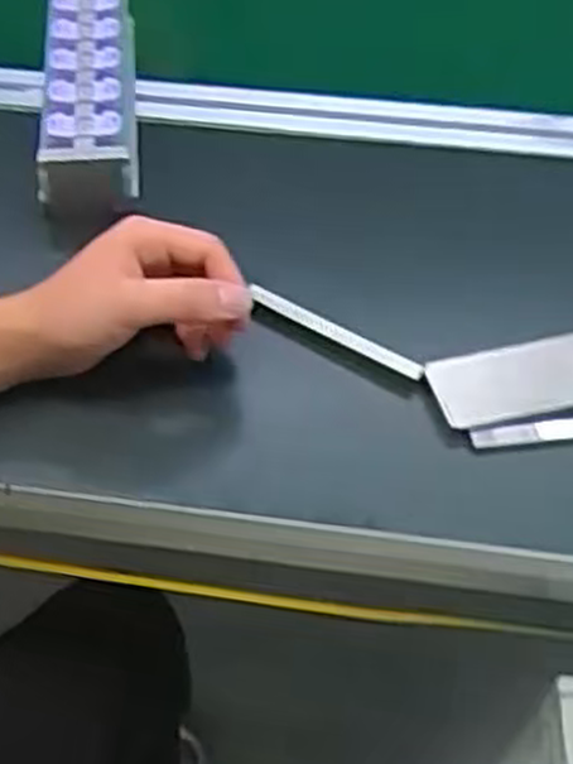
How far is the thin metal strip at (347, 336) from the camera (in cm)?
53.2
